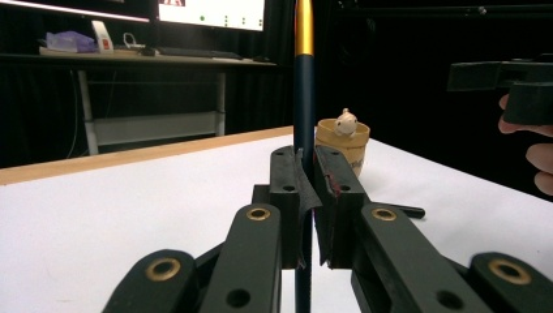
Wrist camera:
Which is nearer to us in this shot, the point at [71, 171] or the slim dark brush at [303, 98]?
slim dark brush at [303, 98]
distance from camera to the point at [252, 115]? Answer in inches. A rough figure will do. Just the number.
84
From where this photo was taken, how far away is the small wooden cup at [343, 140]? Answer in inches. A rough figure will do. Just the number.
14
Estimate how far from the lens the point at [335, 291] is. Answer in inches. A rough figure will do. Just the number.
9
Compute the depth of the point at [146, 33] in camera coordinates. Answer in inches. A rough figure will do. Just the number.
64
